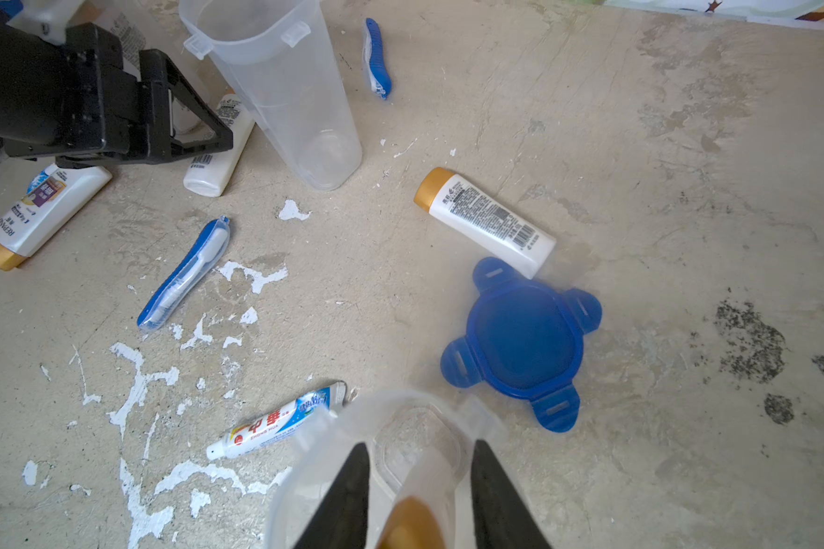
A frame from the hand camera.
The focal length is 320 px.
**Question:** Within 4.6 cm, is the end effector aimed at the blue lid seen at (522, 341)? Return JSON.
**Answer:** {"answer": false}

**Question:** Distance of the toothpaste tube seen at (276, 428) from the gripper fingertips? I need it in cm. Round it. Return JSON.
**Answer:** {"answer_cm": 17}

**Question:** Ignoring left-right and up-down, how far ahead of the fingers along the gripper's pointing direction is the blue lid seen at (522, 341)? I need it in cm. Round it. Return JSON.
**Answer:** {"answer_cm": 13}

